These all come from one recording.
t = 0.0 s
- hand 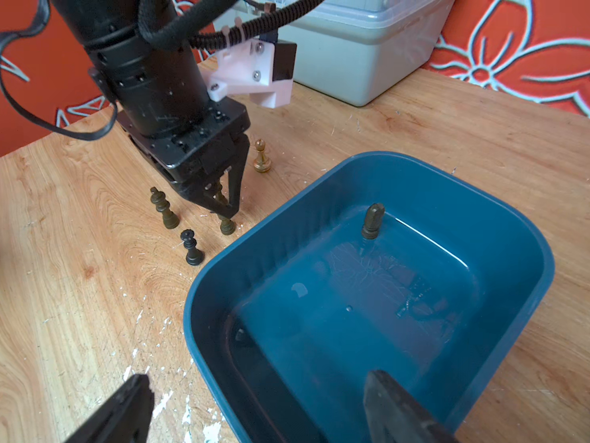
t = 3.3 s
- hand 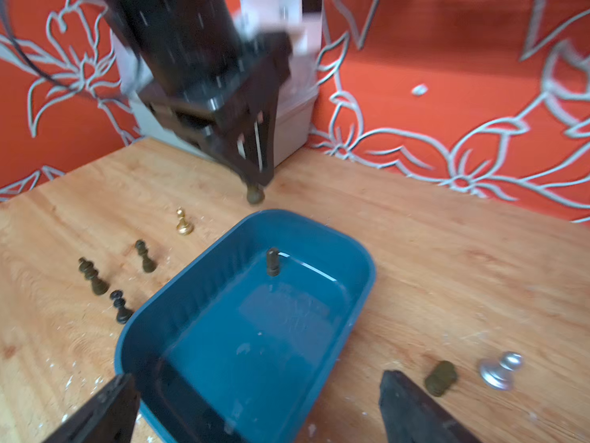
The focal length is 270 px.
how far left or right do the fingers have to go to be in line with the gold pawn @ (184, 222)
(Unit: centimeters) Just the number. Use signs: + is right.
-12.0

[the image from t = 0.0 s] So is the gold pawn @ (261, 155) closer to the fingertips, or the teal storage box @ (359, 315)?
teal storage box

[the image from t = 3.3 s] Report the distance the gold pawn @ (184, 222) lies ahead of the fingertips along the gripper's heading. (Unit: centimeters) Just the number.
32.4

